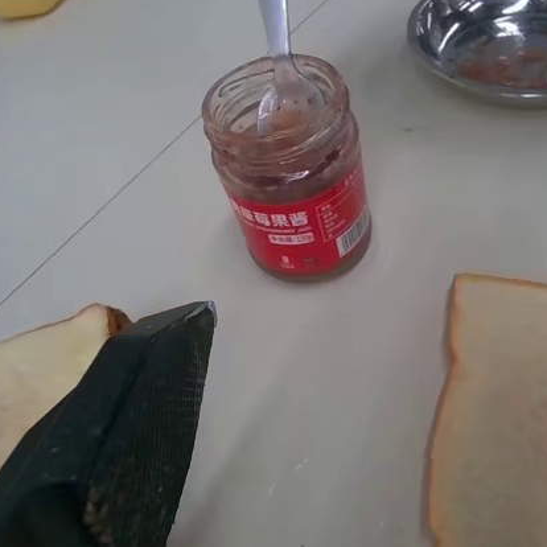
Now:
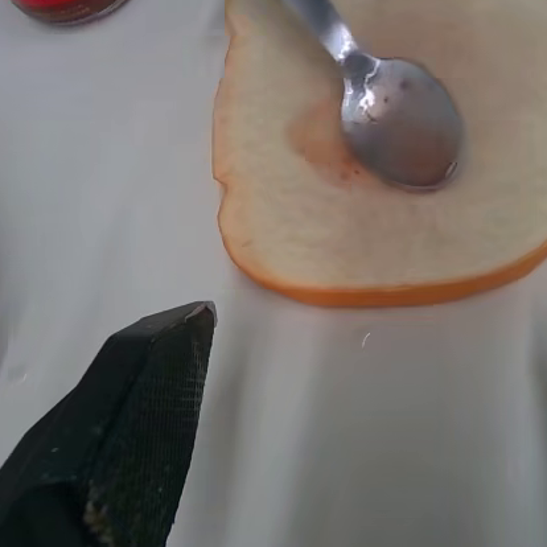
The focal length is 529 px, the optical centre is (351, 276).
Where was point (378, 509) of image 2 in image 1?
out of view
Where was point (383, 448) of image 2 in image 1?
out of view
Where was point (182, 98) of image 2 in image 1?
[389, 395]
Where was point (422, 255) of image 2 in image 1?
out of view
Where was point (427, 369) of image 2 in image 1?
out of view
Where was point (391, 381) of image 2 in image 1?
out of view
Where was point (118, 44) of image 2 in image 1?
[333, 314]
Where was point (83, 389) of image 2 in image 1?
on the gripper
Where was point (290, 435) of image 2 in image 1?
out of view
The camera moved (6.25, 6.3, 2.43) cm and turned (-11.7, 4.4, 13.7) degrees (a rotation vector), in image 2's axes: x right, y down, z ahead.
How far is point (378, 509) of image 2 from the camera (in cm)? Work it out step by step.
Same point in image 1: out of view, so can't triangulate
Depth by eye ≈ 12.1 cm
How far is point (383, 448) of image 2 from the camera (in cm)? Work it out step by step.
Same point in image 1: out of view, so can't triangulate
Depth by eye ≈ 12.6 cm
